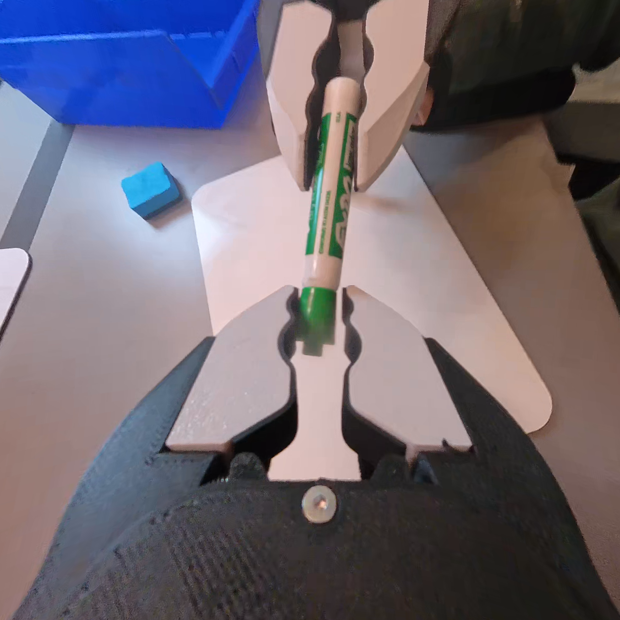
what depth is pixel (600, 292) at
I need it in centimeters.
20.6 centimeters.

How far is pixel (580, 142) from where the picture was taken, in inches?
12.9 inches.

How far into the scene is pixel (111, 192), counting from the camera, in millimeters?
353 millimeters.

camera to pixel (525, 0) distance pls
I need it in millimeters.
204 millimeters.

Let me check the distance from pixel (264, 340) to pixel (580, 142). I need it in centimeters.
46.3 centimeters.

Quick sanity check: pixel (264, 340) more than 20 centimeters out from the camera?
No.

